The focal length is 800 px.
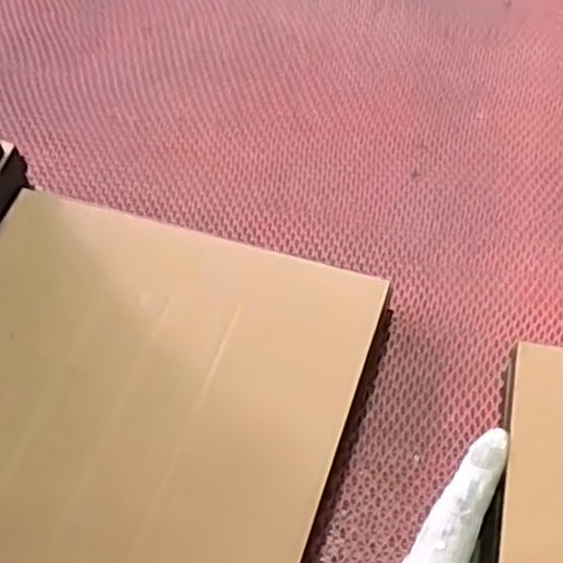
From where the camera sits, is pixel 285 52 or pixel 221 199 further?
pixel 285 52

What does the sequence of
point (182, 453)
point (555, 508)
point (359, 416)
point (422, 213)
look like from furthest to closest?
point (422, 213)
point (359, 416)
point (182, 453)
point (555, 508)

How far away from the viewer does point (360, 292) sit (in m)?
0.465

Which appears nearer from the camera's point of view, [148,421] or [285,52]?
[148,421]

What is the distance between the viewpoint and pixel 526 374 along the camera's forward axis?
15.66 inches

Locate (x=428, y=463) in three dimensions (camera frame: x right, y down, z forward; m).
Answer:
(0.086, 0.106, 0.450)

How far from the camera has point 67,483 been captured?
41.2 centimetres

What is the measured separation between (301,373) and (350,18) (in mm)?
339

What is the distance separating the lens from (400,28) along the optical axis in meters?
0.653

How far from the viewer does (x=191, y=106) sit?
0.615m

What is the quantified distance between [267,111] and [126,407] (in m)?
0.271

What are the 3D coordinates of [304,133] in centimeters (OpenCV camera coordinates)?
(1.8, -10.5, 60.5)

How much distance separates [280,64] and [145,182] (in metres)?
0.146

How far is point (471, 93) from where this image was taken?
61.0cm

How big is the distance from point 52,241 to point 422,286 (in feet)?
0.761

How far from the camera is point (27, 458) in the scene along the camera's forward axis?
421 mm

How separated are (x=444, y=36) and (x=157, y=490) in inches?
16.65

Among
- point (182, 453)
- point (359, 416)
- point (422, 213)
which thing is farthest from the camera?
point (422, 213)

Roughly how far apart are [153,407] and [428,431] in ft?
0.528

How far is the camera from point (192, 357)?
456 mm

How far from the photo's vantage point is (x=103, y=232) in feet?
1.636

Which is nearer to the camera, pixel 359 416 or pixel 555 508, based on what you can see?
pixel 555 508

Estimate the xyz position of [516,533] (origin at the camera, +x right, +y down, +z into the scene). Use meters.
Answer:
(0.109, 0.116, 0.350)
